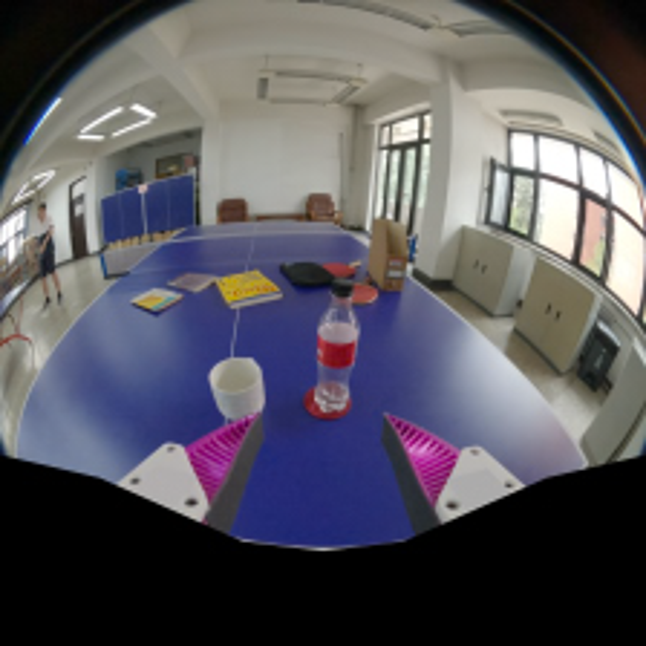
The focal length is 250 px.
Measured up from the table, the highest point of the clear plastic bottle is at 24 cm.
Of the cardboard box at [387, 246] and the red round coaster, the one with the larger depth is the cardboard box.
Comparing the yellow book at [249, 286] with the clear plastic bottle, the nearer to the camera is the clear plastic bottle.
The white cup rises 9 cm from the table.
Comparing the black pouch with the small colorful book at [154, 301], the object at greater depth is the black pouch.
